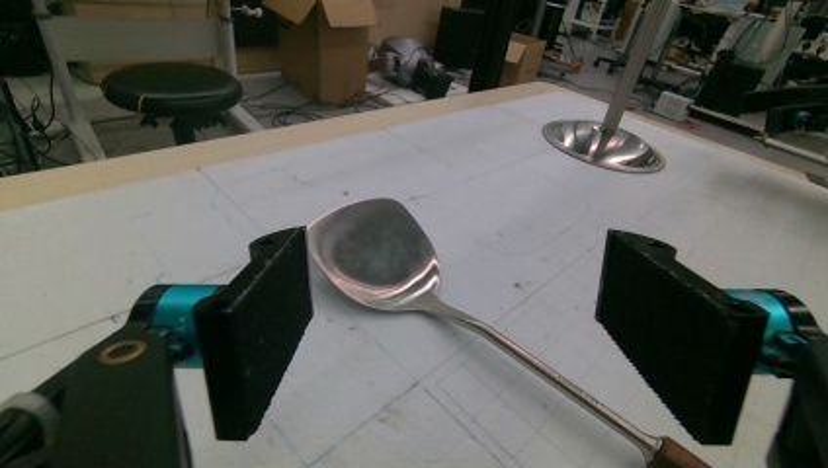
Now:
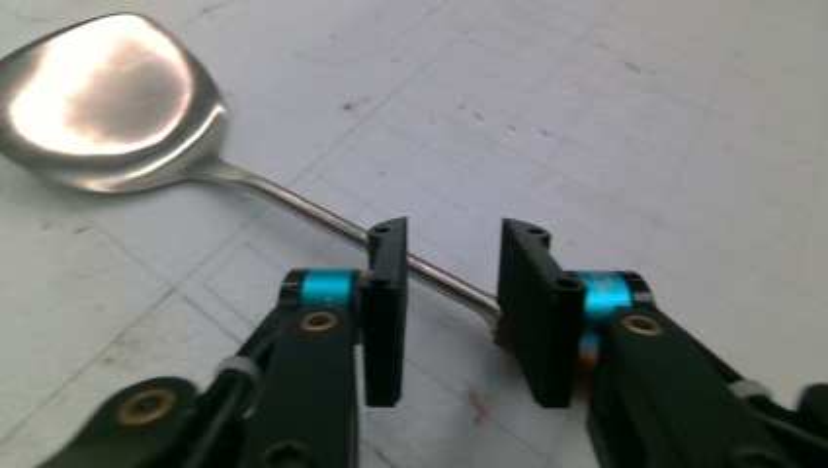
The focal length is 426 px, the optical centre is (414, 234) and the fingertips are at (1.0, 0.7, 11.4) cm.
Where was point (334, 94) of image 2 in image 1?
[506, 274]
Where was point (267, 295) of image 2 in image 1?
[481, 402]
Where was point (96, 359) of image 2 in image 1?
[374, 417]
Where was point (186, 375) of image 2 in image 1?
[434, 443]
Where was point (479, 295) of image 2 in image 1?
[638, 433]
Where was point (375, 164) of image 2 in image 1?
[541, 329]
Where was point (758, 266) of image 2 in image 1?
out of view
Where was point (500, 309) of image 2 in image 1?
[655, 445]
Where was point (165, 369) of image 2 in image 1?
[420, 435]
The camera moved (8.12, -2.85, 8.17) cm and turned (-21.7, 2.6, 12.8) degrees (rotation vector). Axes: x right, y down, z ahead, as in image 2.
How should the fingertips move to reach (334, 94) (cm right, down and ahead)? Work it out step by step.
In image 1: (506, 274)
Lens distortion: small
Without the rotation = (506, 274) rotated by (21.7, -2.6, -12.8) degrees = (478, 90)
Shift in x = 478 − 334 = 144 px
Pixels from centre = 478 − 414 = 64 px
Depth = (focal length × move right − pixels from centre × move ahead) / shift = (426 × 8.12 − 64 × 8.17) / 144 = (3459.12 − 522.88) / 144 = 2936.24 / 144 = 20.4 cm
Right of the camera = (x − centre x) × depth / focal length = (334 − 414) × 20.4 / 426 = -3.8 cm
Down from the camera = (y − centre y) × depth / focal length = (94 − 234) × 20.4 / 426 = -6.7 cm
Offset = (right, down, depth) − fingertips = (-3.8, -6.7, 20.4) − (1.0, 0.7, 11.4) = (-4.8, -7.4, 9.0) cm
Between the fingers? no
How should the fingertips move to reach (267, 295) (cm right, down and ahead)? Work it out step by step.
In image 1: (481, 402)
Lens distortion: small
Without the rotation = (481, 402) rotated by (21.7, -2.6, -12.8) degrees = (473, 218)
Shift in x = 473 − 267 = 206 px
Pixels from centre = 473 − 414 = 59 px
Depth = (focal length × move right − pixels from centre × move ahead) / shift = (426 × 8.12 − 59 × 8.17) / 206 = (3459.12 − 482.03) / 206 = 2977.09 / 206 = 14.5 cm
Right of the camera = (x − centre x) × depth / focal length = (267 − 414) × 14.5 / 426 = -5.0 cm
Down from the camera = (y − centre y) × depth / focal length = (295 − 234) × 14.5 / 426 = 2.1 cm
Offset = (right, down, depth) − fingertips = (-5.0, 2.1, 14.5) − (1.0, 0.7, 11.4) = (-6.0, 1.4, 3.1) cm
Between the fingers? no
